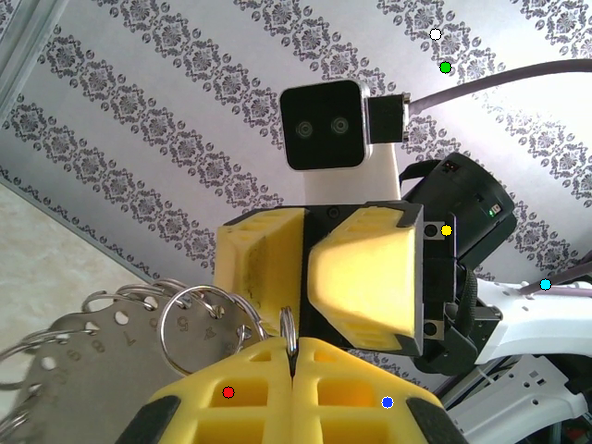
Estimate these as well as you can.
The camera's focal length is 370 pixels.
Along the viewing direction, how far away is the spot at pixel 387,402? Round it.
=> The depth is 6 cm.
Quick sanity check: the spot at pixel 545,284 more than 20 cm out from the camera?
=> Yes
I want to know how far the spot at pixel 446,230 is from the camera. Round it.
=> Roughly 17 cm from the viewpoint.
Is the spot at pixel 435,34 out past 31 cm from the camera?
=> Yes
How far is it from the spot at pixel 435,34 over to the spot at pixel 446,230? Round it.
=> Approximately 53 cm.
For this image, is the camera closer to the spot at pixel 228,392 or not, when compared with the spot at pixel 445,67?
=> Yes
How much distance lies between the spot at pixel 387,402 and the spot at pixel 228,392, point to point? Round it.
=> Best guess: 3 cm.
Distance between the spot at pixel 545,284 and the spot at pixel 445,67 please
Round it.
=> About 40 cm apart.
